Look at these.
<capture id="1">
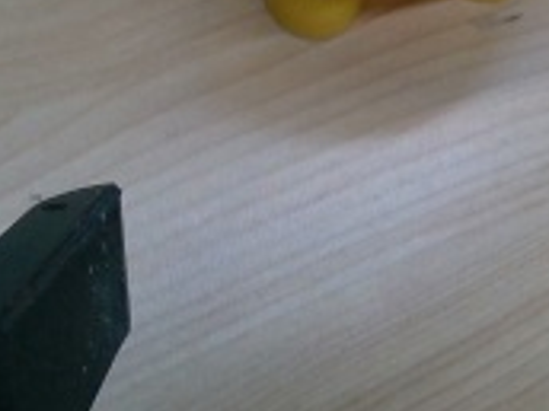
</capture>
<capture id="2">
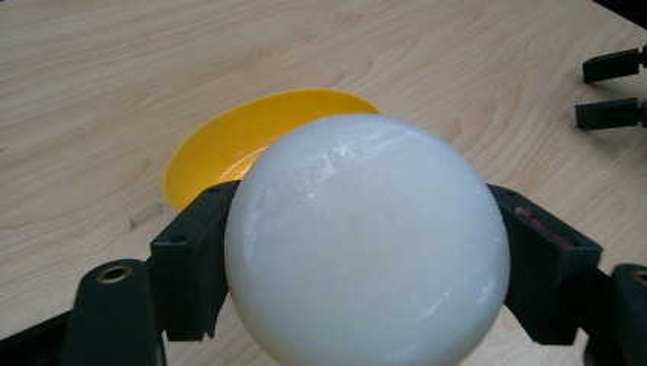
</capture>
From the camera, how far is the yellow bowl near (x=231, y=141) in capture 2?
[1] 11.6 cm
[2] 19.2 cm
[2] 19.2 cm
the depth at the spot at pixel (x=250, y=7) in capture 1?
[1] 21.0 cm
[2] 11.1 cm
[1] 21.0 cm
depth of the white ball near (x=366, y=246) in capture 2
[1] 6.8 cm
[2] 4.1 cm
[1] 6.8 cm
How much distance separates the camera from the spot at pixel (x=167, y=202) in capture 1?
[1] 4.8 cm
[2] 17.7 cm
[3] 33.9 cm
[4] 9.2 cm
[2] 17.7 cm
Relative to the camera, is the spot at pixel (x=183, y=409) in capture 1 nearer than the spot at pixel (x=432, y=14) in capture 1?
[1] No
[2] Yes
[2] Yes
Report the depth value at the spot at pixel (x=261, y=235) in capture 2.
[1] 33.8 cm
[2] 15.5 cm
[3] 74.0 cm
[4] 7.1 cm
[4] 7.1 cm
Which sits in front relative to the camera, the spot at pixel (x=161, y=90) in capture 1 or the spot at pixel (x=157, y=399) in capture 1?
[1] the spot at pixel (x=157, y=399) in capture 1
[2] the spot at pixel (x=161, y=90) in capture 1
[1] the spot at pixel (x=157, y=399) in capture 1
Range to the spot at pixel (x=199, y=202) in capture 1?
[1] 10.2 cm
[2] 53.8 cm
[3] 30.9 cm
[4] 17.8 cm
[4] 17.8 cm
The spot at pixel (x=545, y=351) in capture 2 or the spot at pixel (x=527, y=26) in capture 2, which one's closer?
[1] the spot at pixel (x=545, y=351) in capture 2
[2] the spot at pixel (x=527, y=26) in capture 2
[1] the spot at pixel (x=545, y=351) in capture 2
